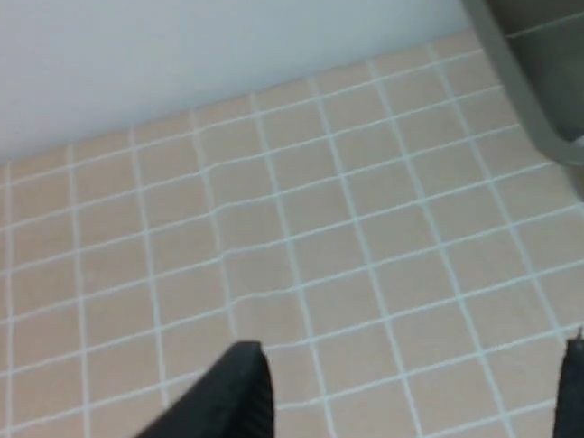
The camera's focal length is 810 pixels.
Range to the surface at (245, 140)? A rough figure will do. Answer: Roughly 61 centimetres.
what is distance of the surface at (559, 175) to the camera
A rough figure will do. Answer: That's 52 centimetres.
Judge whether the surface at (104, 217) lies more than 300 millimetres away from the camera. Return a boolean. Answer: true
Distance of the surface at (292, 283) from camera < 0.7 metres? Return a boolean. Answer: true
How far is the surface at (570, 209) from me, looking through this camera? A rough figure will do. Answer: I'd say 51 centimetres.
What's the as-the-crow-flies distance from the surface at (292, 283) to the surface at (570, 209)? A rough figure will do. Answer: 18 centimetres or so.
